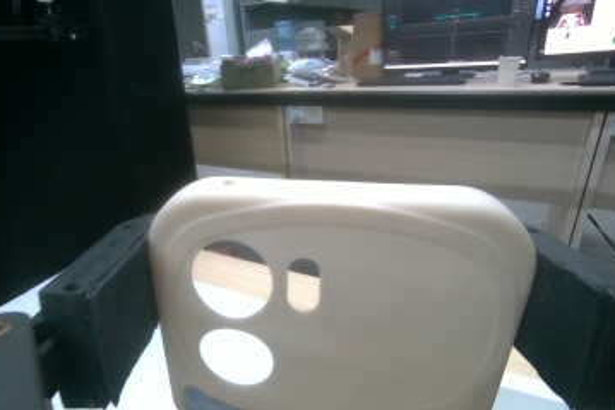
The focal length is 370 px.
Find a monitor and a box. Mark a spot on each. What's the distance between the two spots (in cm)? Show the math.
Monitor: pixel (446, 35), depth: about 164.4 cm
Box: pixel (358, 36), depth: about 174.0 cm
Difference across the image: about 37.2 cm
Depth difference = 174.0 - 164.4 = 9.6 cm
Total distance = sqrt(difference across the image^2 + depth difference^2) = sqrt(37.2^2 + 9.6^2) = 38.4 cm
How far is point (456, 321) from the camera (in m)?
0.08
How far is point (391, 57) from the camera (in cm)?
177.5
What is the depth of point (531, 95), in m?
1.16
